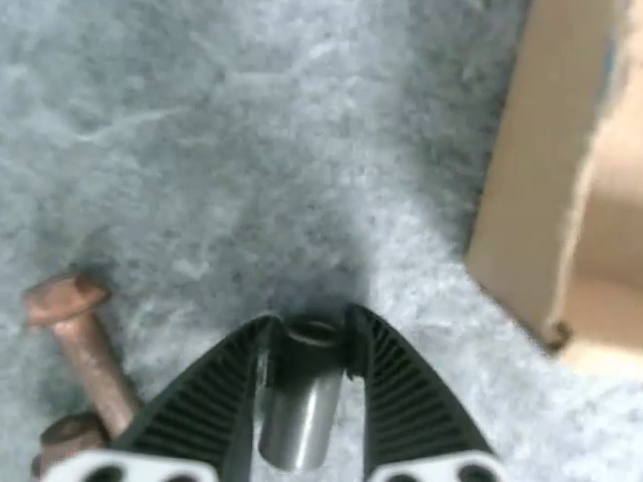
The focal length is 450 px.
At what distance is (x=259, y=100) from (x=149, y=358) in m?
0.061

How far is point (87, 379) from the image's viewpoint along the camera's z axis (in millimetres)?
95

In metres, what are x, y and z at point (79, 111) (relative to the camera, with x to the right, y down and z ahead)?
(-0.048, -0.025, 0.087)

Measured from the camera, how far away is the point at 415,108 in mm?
85

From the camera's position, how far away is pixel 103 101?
3.39 inches

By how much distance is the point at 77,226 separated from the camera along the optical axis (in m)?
0.093

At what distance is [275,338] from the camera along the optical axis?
9.8cm

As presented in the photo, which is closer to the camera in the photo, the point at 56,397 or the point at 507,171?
the point at 507,171

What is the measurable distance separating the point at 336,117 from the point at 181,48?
0.101 feet

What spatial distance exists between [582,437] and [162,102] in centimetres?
11.5

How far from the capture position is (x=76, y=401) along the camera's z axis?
4.15 inches

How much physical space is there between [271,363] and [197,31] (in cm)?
6.7

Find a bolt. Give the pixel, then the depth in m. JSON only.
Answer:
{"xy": [85, 341], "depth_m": 0.093}

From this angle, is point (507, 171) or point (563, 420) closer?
point (507, 171)

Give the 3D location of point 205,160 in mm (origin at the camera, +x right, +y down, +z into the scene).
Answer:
(-25, -16, 88)

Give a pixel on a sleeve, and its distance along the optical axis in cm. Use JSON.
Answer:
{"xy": [299, 402], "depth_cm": 9.7}

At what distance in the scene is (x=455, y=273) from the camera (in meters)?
0.093

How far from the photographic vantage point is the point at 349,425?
0.347ft
